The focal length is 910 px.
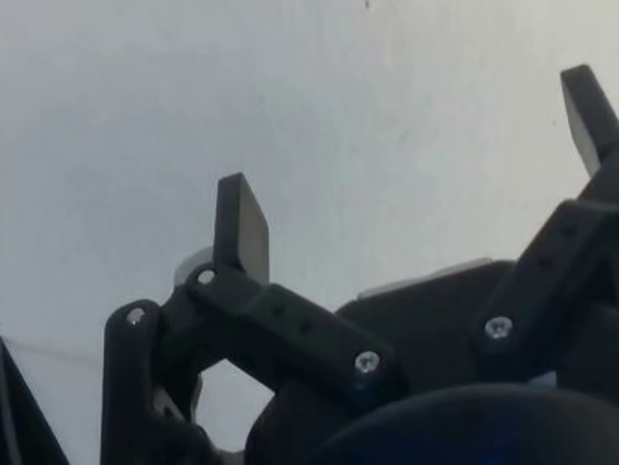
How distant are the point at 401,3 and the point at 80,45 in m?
0.172

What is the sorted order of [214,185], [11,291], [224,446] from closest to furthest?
[214,185] < [11,291] < [224,446]

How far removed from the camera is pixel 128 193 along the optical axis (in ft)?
1.847

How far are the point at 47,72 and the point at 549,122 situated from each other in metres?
0.277

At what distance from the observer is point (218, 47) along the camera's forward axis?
490 mm

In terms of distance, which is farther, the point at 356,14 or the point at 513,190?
the point at 513,190

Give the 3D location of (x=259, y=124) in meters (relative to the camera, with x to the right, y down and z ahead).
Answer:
(-0.029, -0.061, 0.520)

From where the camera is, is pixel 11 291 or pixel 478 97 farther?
pixel 11 291

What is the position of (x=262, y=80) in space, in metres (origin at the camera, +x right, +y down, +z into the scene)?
(-0.026, -0.082, 0.501)

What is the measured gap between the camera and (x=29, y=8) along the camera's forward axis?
0.483 m

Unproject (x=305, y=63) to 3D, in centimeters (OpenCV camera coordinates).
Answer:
(-0.2, -9.0, 49.2)

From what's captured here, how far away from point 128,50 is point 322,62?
104 mm

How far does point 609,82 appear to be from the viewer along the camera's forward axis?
487mm

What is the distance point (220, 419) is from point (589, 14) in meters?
0.416

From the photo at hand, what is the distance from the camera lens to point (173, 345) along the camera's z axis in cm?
17.6

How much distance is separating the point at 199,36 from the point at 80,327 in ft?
0.856

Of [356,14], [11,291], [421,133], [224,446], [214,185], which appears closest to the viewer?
[356,14]

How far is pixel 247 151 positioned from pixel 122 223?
0.103 m

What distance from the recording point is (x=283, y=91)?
0.505 metres

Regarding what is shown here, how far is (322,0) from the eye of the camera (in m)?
0.467

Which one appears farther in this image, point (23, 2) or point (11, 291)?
point (11, 291)

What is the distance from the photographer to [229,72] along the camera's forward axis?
1.637 feet

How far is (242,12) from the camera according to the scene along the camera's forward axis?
1.558ft
